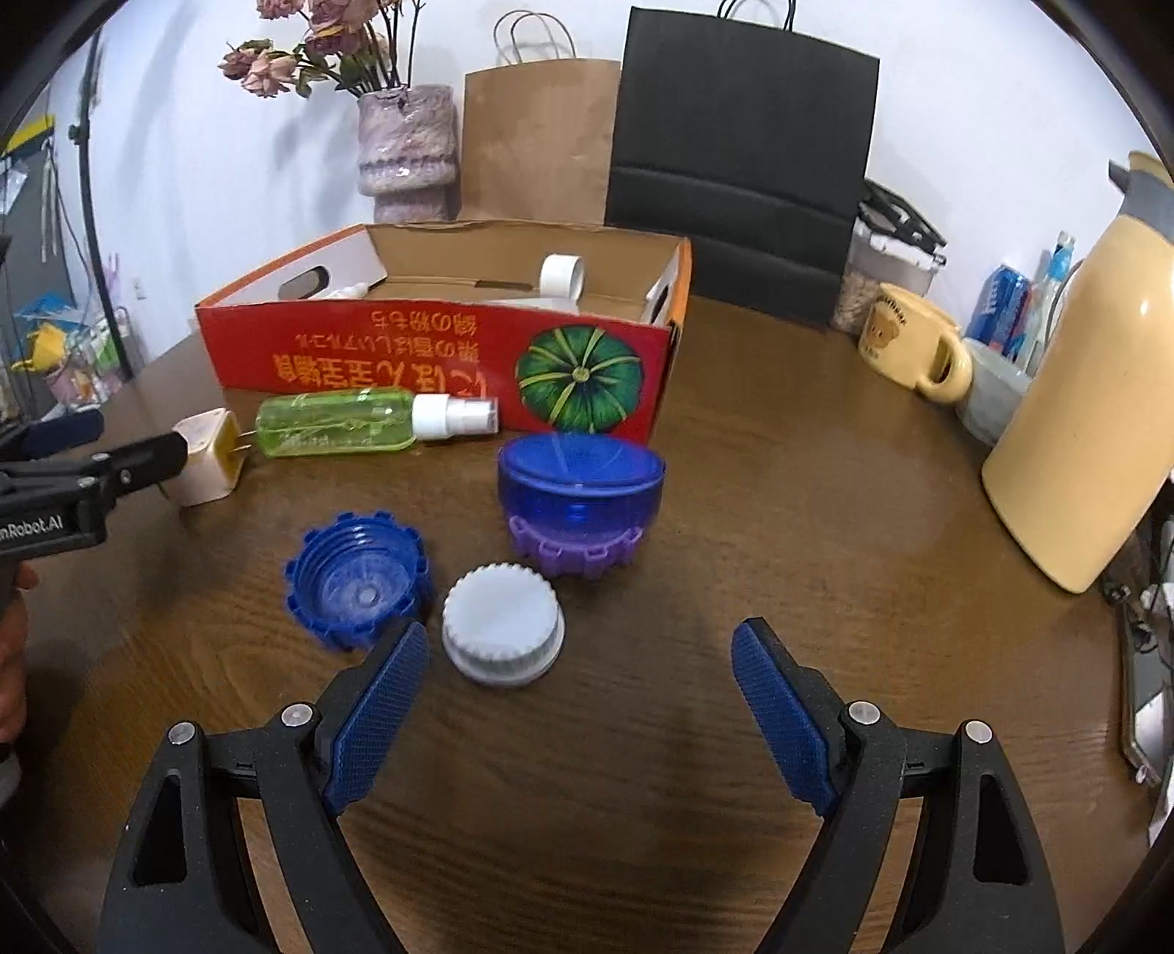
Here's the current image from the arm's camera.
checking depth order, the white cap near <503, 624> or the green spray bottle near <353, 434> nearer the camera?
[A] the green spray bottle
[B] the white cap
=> B
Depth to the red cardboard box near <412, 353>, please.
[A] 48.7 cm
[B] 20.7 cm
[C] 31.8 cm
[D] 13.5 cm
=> B
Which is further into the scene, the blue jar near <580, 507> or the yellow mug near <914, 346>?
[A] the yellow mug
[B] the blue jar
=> A
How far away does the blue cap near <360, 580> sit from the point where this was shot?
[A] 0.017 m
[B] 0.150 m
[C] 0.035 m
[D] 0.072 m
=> B
